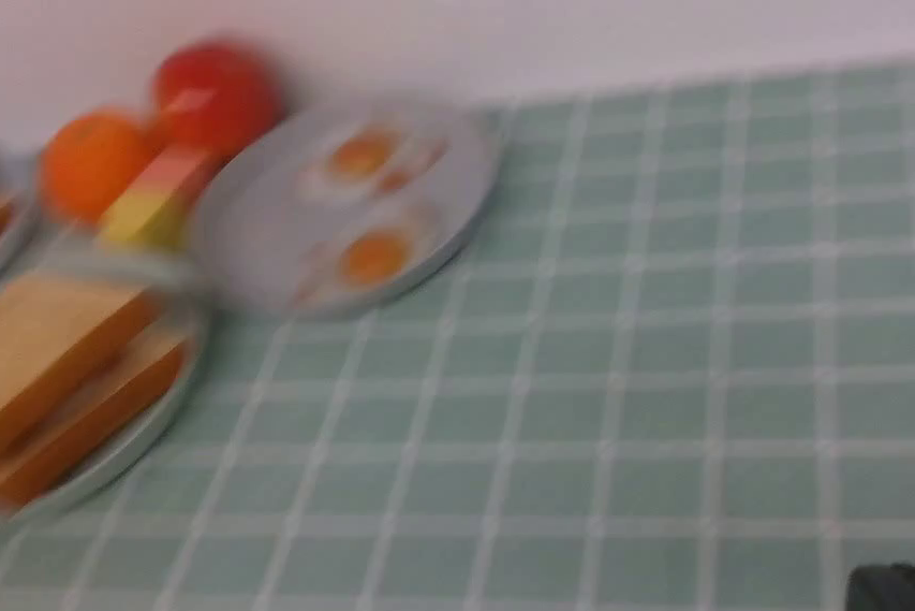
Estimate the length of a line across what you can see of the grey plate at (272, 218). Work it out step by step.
Physical span ≈ 19.1 cm
Edges: (213, 288), (479, 124)
Span in the image = √((479 − 213)² + (288 − 124)²) = 312 px
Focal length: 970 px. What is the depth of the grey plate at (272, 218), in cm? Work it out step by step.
Depth = focal length × physical span / span in the image = 970 × 19.1 / 312 = 59.4 cm
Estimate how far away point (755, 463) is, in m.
0.425
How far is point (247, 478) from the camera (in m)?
0.481
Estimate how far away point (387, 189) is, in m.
0.596
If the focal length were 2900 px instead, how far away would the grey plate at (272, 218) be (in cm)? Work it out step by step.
Depth = focal length × physical span / span in the image = 2900 × 19.1 / 312 = 177.5 cm
